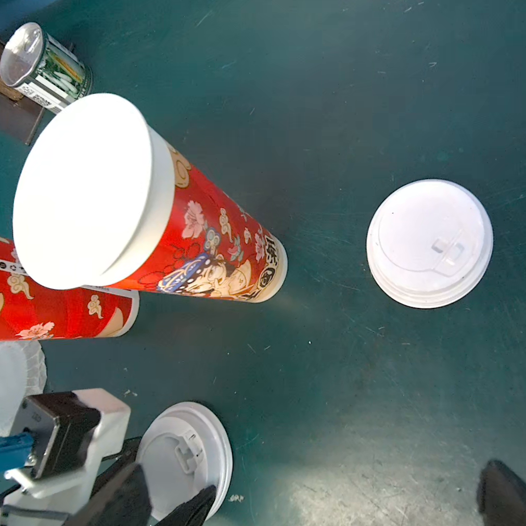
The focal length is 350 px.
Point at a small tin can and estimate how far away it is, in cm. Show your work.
Pixel: (43, 71)
Opposite edges: (24, 95), (64, 46)
Apparent size = √((64 - 24)² + (95 - 46)²) = 63 px
True size ≈ 7.1 cm
Depth = focal length · true size / apparent size = 350 · 7.1 / 63 = 39.4 cm
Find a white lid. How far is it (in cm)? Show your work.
Pixel: (432, 229)
Opposite edges: (409, 183), (449, 303)
Apparent size = √((449 - 409)² + (303 - 183)²) = 126 px
True size ≈ 8.8 cm
Depth = focal length · true size / apparent size = 350 · 8.8 / 126 = 24.4 cm
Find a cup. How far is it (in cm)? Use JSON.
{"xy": [123, 218], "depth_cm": 15.2}
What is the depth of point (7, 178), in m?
0.489
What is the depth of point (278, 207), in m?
0.323
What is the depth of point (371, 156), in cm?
30.0
